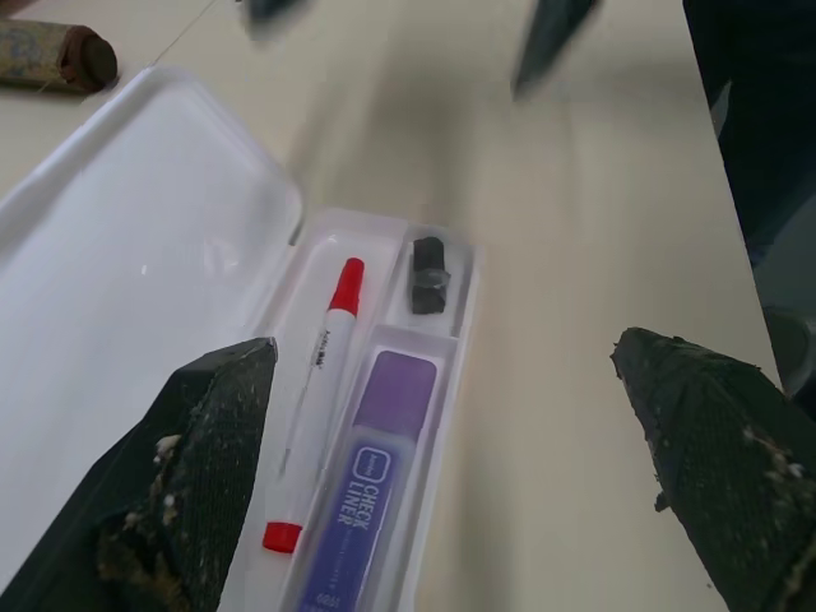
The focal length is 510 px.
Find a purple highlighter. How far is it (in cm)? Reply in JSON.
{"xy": [355, 523], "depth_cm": 16.5}
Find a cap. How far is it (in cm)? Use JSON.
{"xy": [398, 392], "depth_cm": 19.3}
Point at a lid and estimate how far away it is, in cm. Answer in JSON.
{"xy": [145, 236], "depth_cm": 19.0}
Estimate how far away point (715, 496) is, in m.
0.071
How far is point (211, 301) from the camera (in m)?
0.211
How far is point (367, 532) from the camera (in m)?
0.164
